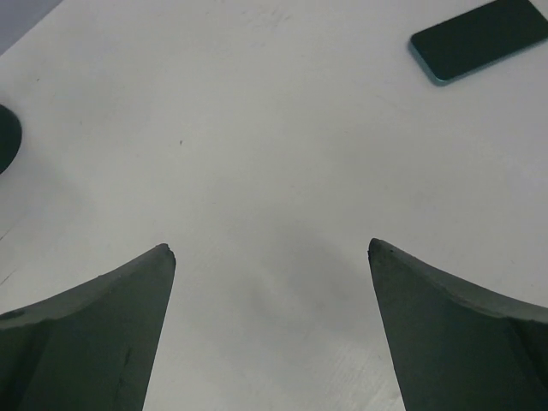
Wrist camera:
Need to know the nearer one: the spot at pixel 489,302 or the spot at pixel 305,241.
The nearer one is the spot at pixel 489,302.
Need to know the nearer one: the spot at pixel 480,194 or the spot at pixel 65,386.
The nearer one is the spot at pixel 65,386.
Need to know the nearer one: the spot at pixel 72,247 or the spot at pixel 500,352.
The nearer one is the spot at pixel 500,352.
